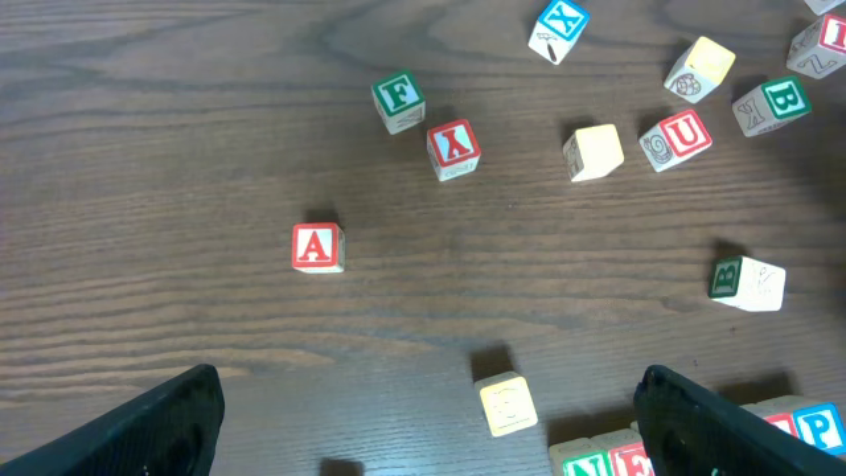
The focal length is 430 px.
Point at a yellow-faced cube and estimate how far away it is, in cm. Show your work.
Position in the image: (504, 389)
Endpoints: (498, 376), (516, 430)
Span in pixels = sqrt((516 - 498)**2 + (430 - 376)**2) = 57 px
Physical span ~ 3.4 cm
Depth = focal length * physical span / span in pixels = 430 * 3.4 / 57 = 25.6 cm
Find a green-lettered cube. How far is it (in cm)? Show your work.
Position in the image: (398, 94)
Endpoints: (387, 77), (411, 125)
Span in pixels = sqrt((411 - 387)**2 + (125 - 77)**2) = 54 px
Physical span ~ 4.0 cm
Depth = focal length * physical span / span in pixels = 430 * 4.0 / 54 = 31.9 cm
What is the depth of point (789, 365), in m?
0.31
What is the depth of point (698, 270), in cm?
31.9
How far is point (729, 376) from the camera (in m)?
0.30
